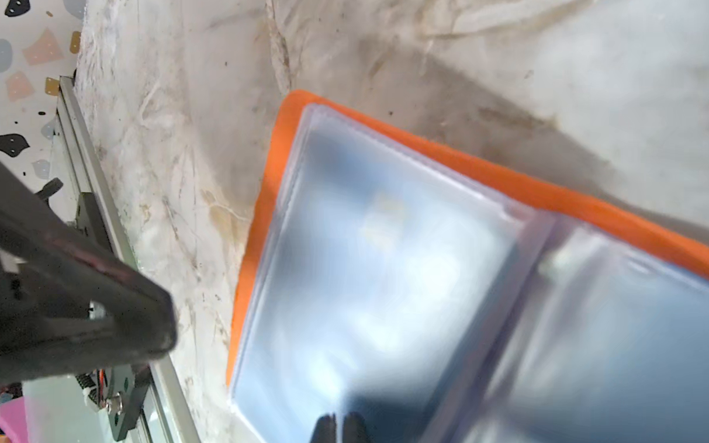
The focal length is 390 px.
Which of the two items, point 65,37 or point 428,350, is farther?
point 65,37

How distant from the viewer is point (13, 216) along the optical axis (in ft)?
0.29

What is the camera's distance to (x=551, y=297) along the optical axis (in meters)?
0.07

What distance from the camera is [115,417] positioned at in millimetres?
267

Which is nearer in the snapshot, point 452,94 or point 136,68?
point 452,94

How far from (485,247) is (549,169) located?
0.02 m

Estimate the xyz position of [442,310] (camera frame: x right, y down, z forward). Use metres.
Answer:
(0.018, 0.017, 0.084)

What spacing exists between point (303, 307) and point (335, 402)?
2.4cm

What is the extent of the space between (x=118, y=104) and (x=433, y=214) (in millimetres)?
315

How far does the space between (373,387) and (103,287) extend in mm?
66

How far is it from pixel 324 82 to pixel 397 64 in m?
0.03

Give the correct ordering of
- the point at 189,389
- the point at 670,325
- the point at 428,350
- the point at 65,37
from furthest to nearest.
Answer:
the point at 65,37
the point at 189,389
the point at 428,350
the point at 670,325

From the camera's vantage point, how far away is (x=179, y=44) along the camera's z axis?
8.80 inches

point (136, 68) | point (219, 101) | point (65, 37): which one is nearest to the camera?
point (219, 101)

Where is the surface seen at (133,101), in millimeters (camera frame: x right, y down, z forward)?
(-162, -82, 280)

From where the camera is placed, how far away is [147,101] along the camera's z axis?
26.0 centimetres

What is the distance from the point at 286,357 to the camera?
0.347 feet

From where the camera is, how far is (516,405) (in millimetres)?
78

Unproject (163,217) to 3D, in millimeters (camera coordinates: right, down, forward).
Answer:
(-118, -2, 238)

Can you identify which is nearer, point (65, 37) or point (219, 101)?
point (219, 101)

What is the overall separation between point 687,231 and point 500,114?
0.04 metres

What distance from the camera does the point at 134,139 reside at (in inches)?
10.99

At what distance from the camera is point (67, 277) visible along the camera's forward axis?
0.287ft
